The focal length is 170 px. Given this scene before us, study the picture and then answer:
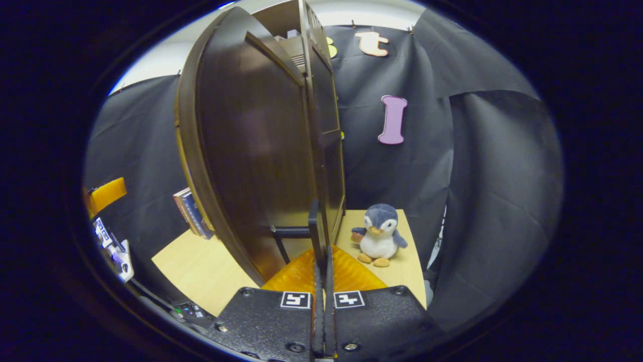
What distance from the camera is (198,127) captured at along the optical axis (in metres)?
0.062

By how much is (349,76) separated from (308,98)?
58.0 centimetres

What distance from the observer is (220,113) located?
0.077 m

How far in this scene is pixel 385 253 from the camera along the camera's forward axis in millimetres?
430

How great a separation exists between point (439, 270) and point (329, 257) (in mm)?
995

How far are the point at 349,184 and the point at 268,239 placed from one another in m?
0.750

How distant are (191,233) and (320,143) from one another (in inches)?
37.03

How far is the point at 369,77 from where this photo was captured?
2.013 feet

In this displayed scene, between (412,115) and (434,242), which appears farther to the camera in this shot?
(434,242)

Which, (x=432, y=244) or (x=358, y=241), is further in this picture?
(x=432, y=244)

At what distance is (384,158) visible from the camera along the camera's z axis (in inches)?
30.51

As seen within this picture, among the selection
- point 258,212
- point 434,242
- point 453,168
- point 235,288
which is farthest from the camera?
point 434,242

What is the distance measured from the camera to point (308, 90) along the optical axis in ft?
0.865

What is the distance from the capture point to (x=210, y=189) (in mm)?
76

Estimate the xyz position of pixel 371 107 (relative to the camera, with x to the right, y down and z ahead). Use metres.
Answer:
(0.245, -0.436, 0.681)

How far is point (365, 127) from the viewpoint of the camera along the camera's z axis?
2.388 ft

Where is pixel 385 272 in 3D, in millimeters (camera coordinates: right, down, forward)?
(196, 309, 402)

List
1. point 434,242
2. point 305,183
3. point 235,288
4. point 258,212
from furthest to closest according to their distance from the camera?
1. point 434,242
2. point 235,288
3. point 305,183
4. point 258,212

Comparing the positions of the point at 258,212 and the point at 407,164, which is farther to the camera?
the point at 407,164

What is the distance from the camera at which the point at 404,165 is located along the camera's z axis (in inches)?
30.27

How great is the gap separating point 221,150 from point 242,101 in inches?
2.05

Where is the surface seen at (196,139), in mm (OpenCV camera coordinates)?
(-69, -28, 63)

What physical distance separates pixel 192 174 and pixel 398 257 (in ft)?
1.904
